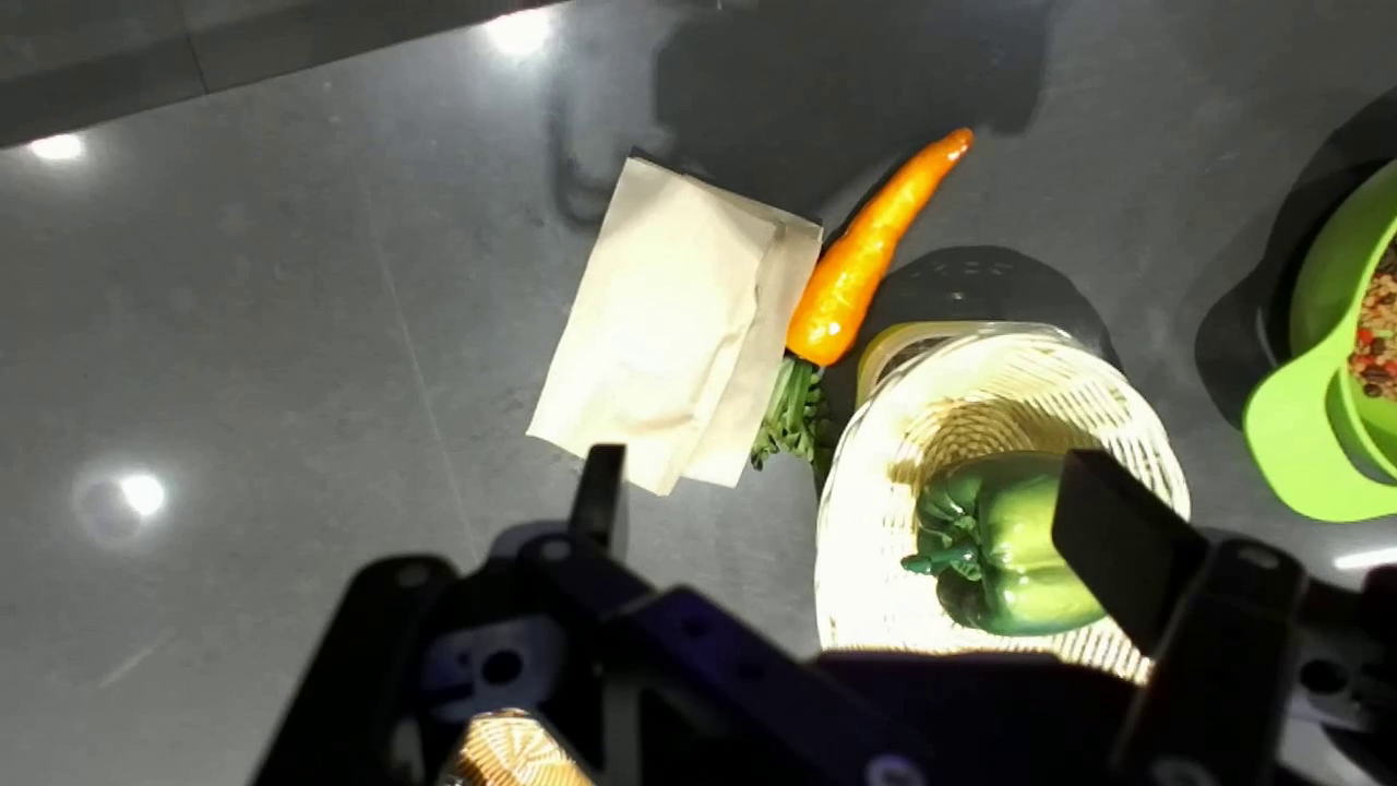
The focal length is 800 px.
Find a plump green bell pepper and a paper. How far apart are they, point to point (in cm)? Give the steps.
Plump green bell pepper: at (1011, 591), depth ≈ 32.4 cm
Paper: at (667, 358), depth ≈ 42.9 cm
Gap across the image ≈ 17.4 cm
Depth gap = 42.9 - 32.4 = 10.5 cm
Total distance = √(gap across the image² + depth gap²) = √(17.4² + 10.5²) = 20.3 cm
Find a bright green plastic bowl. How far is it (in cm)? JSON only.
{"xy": [1316, 424], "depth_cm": 35.9}
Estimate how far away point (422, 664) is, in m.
0.093
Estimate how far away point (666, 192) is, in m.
0.417
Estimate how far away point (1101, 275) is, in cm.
43.0
